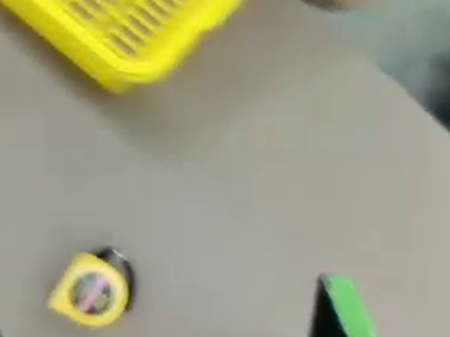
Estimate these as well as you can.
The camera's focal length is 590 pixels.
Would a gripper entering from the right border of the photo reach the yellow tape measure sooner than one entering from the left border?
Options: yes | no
no

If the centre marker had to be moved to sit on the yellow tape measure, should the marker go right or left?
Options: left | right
left

